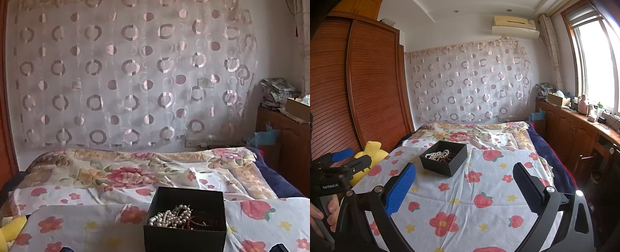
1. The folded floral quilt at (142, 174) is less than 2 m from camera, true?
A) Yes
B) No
A)
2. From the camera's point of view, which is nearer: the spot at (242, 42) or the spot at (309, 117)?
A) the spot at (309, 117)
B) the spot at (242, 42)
A)
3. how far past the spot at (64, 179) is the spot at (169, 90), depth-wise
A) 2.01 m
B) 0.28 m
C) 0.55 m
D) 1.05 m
D)
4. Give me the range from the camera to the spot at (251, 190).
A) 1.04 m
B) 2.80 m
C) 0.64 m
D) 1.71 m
A)
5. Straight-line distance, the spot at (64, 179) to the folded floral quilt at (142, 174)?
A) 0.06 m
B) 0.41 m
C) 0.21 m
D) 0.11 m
B)
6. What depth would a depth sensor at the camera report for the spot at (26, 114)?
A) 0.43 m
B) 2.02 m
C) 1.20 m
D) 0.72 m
B)
